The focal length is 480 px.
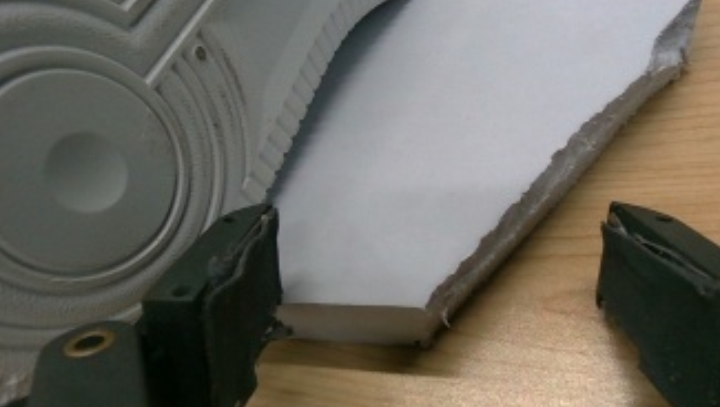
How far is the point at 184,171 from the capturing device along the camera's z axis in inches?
3.96

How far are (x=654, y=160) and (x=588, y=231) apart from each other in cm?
2.9

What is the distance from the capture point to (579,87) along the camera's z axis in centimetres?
12.1

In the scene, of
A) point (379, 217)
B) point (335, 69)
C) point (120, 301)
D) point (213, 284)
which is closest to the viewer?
point (213, 284)

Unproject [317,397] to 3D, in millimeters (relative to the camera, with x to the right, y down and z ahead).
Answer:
(-10, 45, 113)

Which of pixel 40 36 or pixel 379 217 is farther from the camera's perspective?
pixel 379 217

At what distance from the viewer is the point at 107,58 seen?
0.279ft

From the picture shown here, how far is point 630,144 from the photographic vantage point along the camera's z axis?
12.7cm

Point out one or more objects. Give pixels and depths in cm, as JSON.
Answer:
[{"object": "white sneaker", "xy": [74, 131], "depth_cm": 8.2}]

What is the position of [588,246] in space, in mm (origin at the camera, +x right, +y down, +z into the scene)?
(55, 10, 112)

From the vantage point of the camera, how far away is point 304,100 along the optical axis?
133 millimetres

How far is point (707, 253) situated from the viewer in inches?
2.63

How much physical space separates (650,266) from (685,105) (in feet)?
0.276

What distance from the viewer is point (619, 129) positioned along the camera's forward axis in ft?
0.406

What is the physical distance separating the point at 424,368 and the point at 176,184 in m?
0.066

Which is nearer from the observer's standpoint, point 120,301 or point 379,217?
point 120,301

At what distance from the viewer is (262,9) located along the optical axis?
0.379ft
